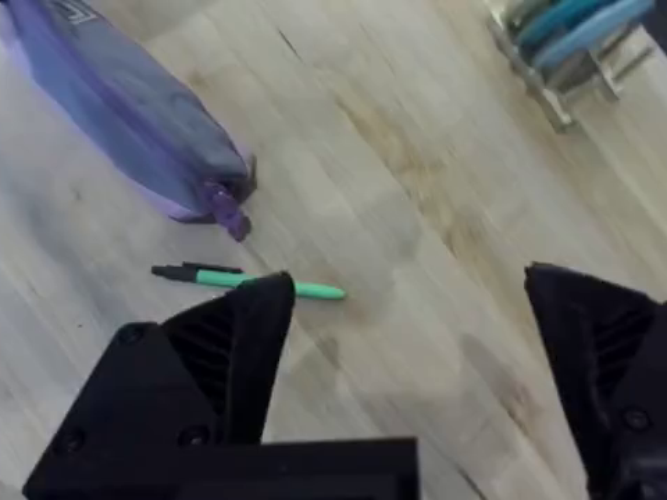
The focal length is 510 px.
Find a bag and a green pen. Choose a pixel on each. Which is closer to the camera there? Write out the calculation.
Bag: pixel (138, 111), depth ≈ 31.2 cm
Green pen: pixel (189, 272), depth ≈ 39.0 cm
Compare the depths: 31.2 < 39.0
Closer: bag
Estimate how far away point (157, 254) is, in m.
0.394
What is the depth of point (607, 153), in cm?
48.9
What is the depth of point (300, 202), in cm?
42.3
